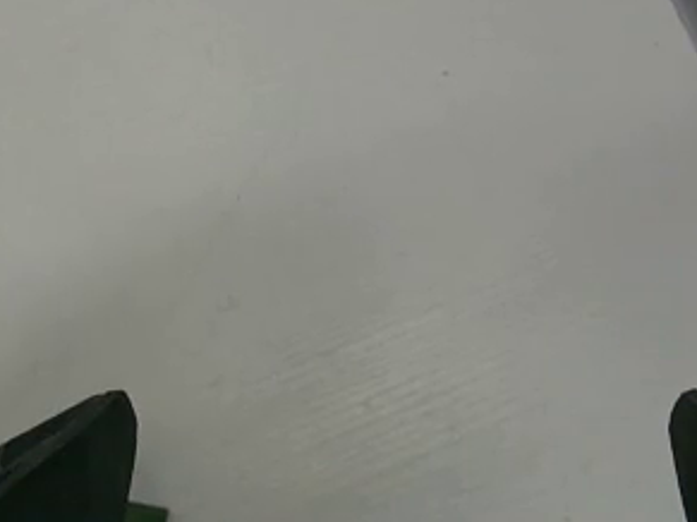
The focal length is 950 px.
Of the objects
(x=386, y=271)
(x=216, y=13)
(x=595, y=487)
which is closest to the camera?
(x=595, y=487)

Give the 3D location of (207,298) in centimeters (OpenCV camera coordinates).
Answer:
(-6.3, 1.7, 42.7)

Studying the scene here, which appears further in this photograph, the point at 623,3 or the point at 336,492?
the point at 623,3

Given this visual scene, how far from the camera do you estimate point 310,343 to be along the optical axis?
1.370 ft

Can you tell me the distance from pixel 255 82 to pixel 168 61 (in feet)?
0.143

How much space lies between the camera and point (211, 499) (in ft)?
1.326

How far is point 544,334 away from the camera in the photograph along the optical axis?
1.344 feet

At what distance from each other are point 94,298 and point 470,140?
0.185 meters

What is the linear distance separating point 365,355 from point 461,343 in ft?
0.139

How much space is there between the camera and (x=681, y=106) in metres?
0.431

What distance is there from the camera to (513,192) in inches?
16.82

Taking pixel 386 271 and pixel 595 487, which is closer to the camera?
pixel 595 487

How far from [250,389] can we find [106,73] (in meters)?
0.169

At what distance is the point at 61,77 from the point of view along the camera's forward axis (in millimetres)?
461

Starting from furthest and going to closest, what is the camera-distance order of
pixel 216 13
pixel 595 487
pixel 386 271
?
pixel 216 13
pixel 386 271
pixel 595 487

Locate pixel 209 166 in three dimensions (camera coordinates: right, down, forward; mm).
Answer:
(-64, -44, 443)

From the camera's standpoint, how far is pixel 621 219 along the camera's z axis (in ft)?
1.378

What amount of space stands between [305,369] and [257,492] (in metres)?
0.055

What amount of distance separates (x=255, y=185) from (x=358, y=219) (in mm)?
50

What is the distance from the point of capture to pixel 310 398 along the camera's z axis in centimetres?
41.2

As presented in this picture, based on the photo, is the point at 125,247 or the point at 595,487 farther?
the point at 125,247

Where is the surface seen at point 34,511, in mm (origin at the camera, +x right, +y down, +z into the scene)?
(-36, 29, 111)

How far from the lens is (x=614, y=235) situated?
418 millimetres
